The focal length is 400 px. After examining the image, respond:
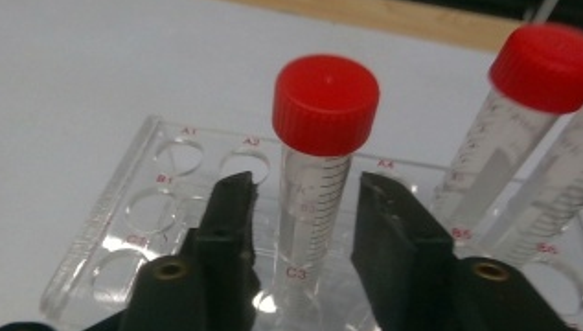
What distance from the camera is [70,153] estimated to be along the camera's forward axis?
230 mm

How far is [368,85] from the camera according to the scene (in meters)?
0.079

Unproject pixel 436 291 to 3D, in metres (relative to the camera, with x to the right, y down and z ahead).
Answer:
(0.026, 0.023, 0.073)

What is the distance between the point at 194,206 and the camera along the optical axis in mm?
129

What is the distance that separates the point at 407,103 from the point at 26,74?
26.6 centimetres

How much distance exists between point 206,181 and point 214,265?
2.60 inches

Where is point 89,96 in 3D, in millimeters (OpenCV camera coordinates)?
(-137, -46, 263)

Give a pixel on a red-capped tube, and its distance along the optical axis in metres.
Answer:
(326, 103), 0.074 metres

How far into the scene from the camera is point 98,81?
0.274 meters

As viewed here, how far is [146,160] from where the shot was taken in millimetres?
137

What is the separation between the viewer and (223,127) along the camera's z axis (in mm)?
250

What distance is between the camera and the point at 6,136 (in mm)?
235

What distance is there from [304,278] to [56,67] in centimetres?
26.0

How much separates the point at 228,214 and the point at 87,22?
0.311 m

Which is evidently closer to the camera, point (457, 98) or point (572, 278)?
point (572, 278)

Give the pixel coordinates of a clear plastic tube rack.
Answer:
(118, 232)

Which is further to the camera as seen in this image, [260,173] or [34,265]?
[34,265]

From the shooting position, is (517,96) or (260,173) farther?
(260,173)

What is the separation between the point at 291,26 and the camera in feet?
1.085
